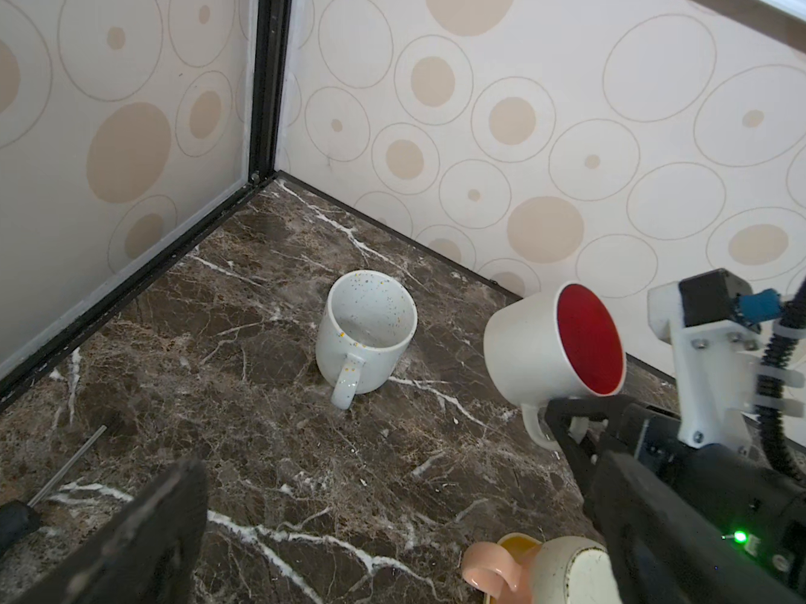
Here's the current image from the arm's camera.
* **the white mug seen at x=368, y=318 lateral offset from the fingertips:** 3 cm to the left.
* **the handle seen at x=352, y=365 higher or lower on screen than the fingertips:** Higher.
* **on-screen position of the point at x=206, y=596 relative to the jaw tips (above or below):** Below.
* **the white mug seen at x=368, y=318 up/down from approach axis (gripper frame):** 18 cm down.
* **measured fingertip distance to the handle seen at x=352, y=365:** 26 cm.
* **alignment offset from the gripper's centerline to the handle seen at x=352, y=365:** 4 cm to the left, then 15 cm down.
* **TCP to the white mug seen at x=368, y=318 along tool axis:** 32 cm.
